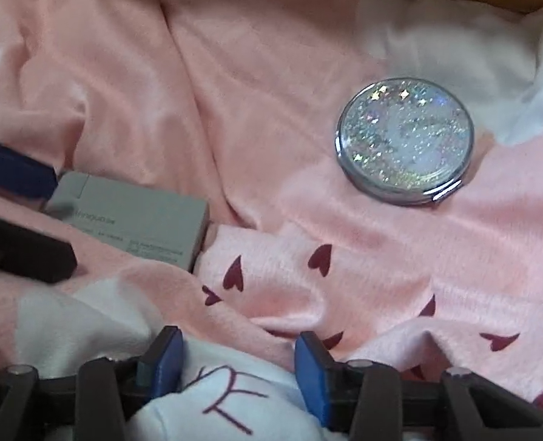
Which is the more faraway one, the spot at <440, 305> or the spot at <220, 137>? Answer: the spot at <220, 137>
How far is the spot at <71, 108> from where the picture was taken? Answer: 9.3 inches
Give me the depth of the spot at <440, 206>. Answer: 8.1 inches
